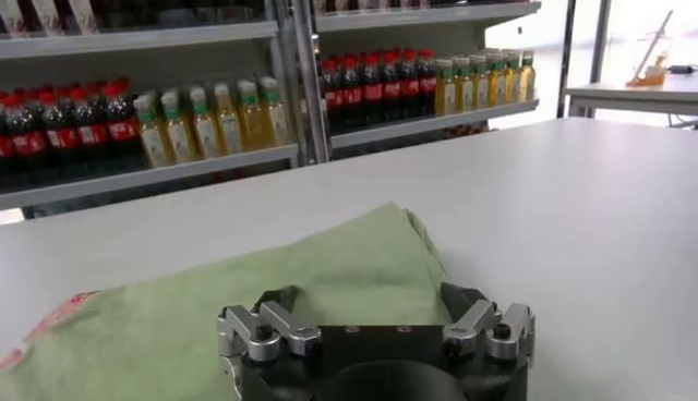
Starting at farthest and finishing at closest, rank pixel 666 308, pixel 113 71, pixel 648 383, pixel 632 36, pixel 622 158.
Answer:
pixel 632 36, pixel 113 71, pixel 622 158, pixel 666 308, pixel 648 383

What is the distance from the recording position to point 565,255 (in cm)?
32.2

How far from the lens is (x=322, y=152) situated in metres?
1.08

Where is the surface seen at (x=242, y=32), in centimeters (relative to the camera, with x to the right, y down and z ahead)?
(-30.7, -48.0, 99.6)

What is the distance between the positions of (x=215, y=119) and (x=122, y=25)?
0.33m

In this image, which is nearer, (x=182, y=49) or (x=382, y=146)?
(x=182, y=49)

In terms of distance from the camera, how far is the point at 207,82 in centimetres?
130.5

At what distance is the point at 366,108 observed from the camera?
1.22 metres

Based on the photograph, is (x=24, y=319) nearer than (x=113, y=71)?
Yes

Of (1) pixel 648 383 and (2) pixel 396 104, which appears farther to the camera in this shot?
(2) pixel 396 104

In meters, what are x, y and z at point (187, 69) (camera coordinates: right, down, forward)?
(-0.585, -0.476, 1.260)

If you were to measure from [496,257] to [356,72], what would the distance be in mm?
972

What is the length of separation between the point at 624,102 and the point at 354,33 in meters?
0.95

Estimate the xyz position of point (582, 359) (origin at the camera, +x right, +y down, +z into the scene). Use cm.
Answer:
(14.3, 9.6, 22.0)

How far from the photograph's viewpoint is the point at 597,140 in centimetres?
64.3

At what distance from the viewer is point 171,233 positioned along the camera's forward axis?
17.22 inches

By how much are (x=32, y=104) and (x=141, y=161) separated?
0.28 m

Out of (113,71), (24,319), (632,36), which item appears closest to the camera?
(24,319)

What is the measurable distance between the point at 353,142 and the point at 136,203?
0.77 m

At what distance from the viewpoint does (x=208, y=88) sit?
108.8 cm

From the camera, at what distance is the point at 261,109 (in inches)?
43.48

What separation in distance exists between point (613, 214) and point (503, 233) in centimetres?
13.0

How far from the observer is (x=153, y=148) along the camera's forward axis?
3.340 feet
